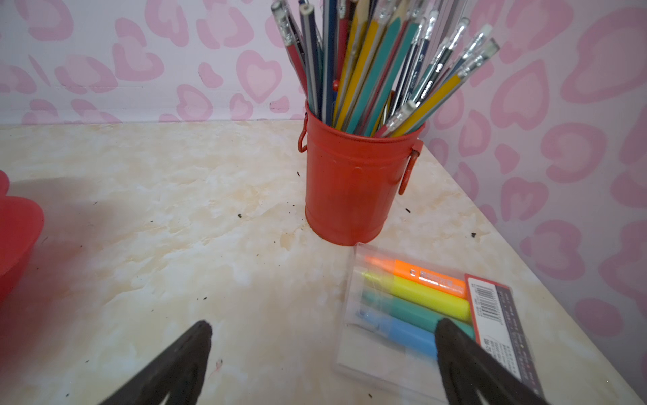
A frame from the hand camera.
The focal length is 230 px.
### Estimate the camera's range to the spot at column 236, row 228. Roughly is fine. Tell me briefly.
About 24 cm from the camera.

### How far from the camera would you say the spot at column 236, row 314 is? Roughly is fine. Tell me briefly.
18 cm from the camera.

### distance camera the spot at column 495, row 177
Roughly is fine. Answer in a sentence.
I'd estimate 32 cm.

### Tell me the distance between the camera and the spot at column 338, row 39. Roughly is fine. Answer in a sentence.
It's 13 cm away.

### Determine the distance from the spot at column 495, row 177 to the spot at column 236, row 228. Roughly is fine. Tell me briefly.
Around 35 cm.

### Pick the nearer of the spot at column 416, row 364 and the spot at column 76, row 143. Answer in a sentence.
Pretty sure it's the spot at column 416, row 364.

